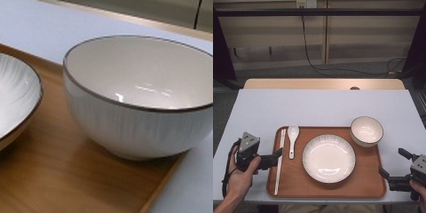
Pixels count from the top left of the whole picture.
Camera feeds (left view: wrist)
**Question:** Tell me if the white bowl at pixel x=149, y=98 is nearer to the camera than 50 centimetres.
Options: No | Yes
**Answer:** Yes

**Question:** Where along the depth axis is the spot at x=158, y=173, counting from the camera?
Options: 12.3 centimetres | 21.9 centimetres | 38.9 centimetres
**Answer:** 21.9 centimetres

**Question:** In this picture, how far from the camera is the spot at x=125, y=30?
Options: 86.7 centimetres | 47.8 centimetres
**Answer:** 47.8 centimetres

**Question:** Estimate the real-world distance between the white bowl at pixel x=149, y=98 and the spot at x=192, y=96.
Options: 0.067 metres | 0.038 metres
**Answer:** 0.038 metres

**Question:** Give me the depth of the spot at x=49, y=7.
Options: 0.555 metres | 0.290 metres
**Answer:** 0.555 metres

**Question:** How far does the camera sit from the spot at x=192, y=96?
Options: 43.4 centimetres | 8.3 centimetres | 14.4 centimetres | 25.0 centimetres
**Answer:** 25.0 centimetres

